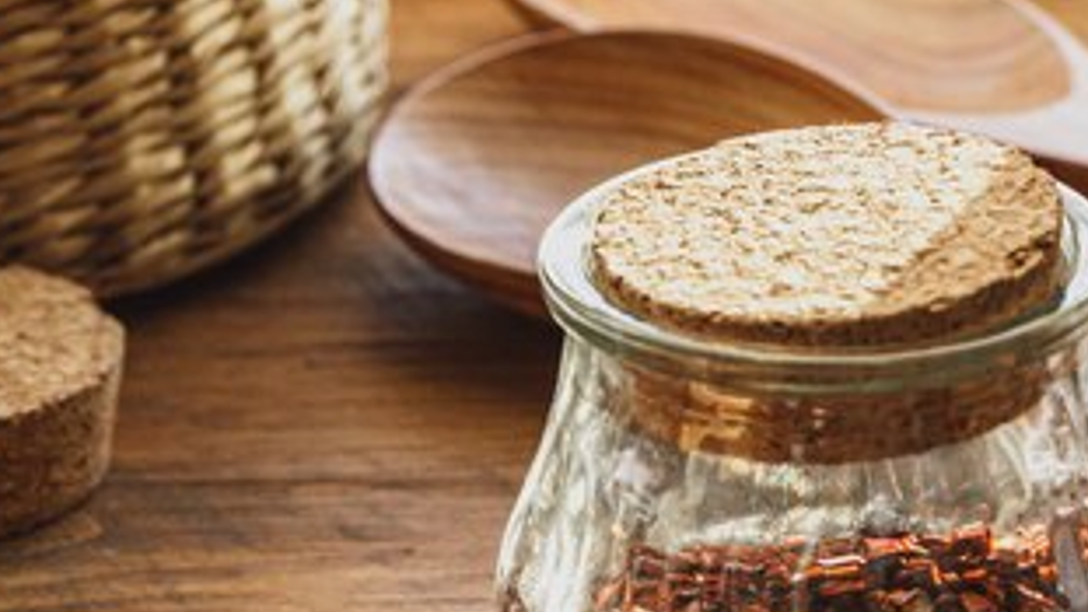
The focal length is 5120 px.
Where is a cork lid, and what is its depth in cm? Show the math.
Position in the image: (834, 239)
Endpoints: (592, 246), (1061, 229)
Size in pixels = sqrt((1061 - 592)**2 + (246 - 229)**2) = 469 px
Real size ~ 4.9 cm
Depth = focal length * real size / size in pixels = 5120 * 4.9 / 469 = 53.5 cm
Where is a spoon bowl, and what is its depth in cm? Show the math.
Position in the image: (568, 138)
Endpoints: (376, 197), (841, 85)
Size in pixels = sqrt((841 - 376)**2 + (197 - 85)**2) = 478 px
Real size ~ 6.7 cm
Depth = focal length * real size / size in pixels = 5120 * 6.7 / 478 = 71.8 cm
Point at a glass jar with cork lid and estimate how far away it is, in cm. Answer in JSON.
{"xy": [827, 512], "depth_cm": 54.6}
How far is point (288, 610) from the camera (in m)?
0.626
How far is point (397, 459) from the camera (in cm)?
66.2
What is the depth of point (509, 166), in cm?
71.0
